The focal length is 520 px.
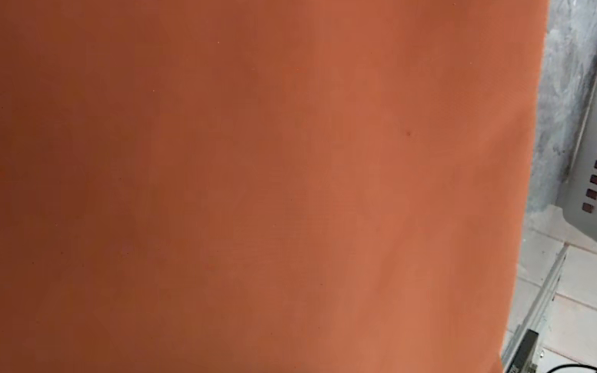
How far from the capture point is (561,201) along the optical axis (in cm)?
38.4

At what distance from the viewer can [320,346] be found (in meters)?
0.097

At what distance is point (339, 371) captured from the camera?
10.4cm

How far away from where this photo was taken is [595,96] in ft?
1.157
